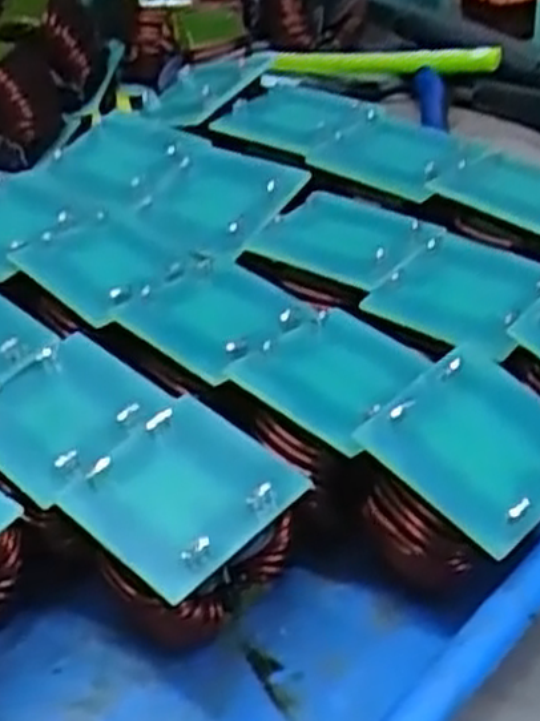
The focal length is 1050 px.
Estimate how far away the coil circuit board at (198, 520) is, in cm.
27.1
